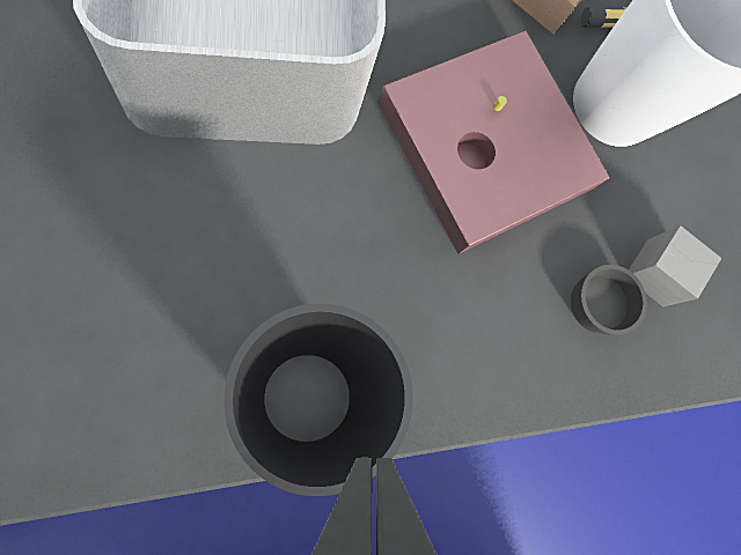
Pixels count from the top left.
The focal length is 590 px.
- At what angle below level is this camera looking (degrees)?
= 75
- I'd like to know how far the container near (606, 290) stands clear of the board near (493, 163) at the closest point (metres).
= 0.04
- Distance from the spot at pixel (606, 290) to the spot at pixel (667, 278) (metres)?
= 0.03
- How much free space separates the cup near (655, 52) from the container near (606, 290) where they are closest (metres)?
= 0.07
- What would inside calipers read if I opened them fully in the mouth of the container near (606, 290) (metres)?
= 0.03
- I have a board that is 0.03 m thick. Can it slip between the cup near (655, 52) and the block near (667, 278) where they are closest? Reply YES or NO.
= YES.
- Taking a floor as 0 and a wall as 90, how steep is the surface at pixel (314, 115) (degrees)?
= 90
